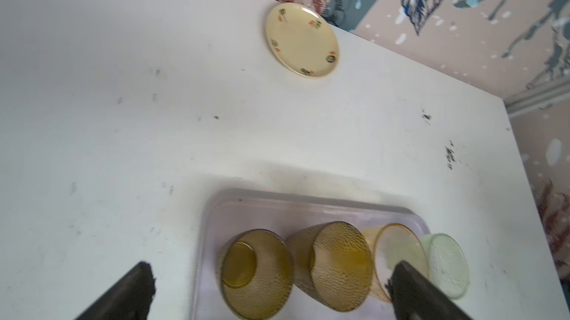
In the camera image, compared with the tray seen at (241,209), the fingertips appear lower.
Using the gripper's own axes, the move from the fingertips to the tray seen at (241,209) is 3.8 cm to the left, 14.4 cm down and 18.5 cm forward.
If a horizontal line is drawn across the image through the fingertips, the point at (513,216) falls above it.
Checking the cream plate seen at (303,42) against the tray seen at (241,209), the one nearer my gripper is the tray.
